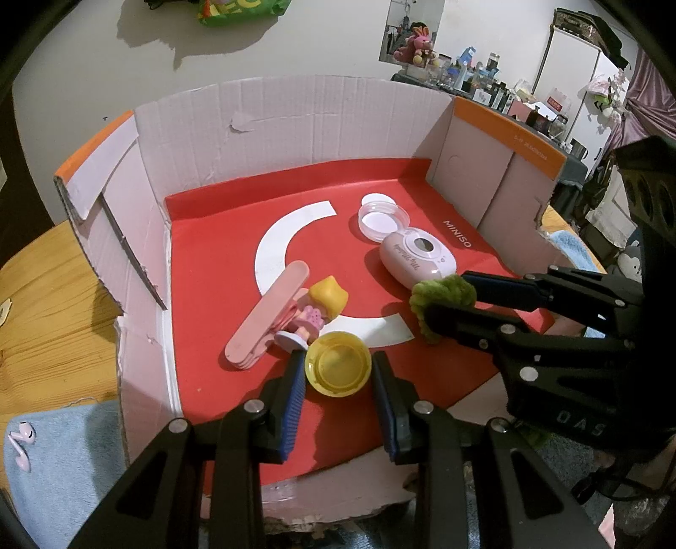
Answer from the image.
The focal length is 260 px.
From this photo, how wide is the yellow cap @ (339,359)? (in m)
I'd say 0.030 m.
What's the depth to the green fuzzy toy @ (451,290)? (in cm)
Approximately 13.5 cm.
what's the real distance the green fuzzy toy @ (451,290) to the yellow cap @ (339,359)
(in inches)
Around 2.9 in, point to point.
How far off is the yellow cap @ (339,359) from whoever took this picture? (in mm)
Approximately 115 mm.
